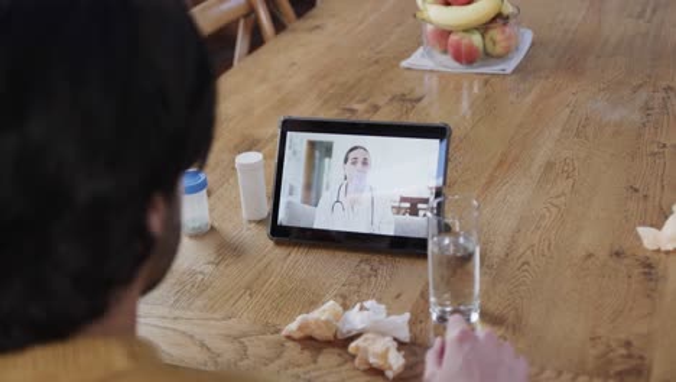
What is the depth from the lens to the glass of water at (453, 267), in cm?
117.6
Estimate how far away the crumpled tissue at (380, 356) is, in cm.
108.0
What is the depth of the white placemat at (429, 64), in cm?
202.1
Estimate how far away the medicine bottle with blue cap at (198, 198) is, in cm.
138.7
